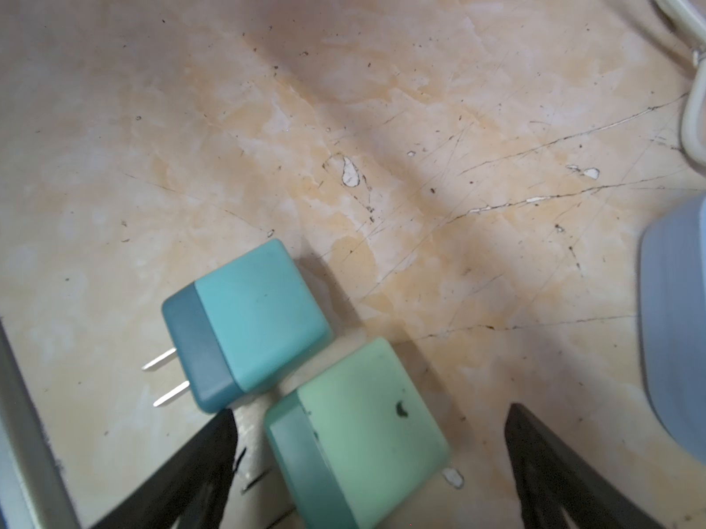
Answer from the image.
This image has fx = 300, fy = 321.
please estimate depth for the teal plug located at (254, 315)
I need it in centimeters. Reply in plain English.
10.0 centimetres from the camera.

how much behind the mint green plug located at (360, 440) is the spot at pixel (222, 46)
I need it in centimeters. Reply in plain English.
The spot at pixel (222, 46) sits 9.5 centimetres further back.

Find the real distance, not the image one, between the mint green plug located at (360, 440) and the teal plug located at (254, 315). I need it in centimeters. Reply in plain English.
Straight line: 4.9 centimetres.

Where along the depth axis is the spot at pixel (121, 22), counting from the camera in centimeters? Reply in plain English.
It's 19.4 centimetres away.

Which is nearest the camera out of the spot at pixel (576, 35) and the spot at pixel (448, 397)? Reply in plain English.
The spot at pixel (448, 397), I think.

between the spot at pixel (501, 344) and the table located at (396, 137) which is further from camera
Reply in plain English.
I'd go with the table located at (396, 137).

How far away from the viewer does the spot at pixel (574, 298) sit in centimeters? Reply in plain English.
12.3 centimetres or so.

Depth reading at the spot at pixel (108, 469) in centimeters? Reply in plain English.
About 11.3 centimetres from the camera.

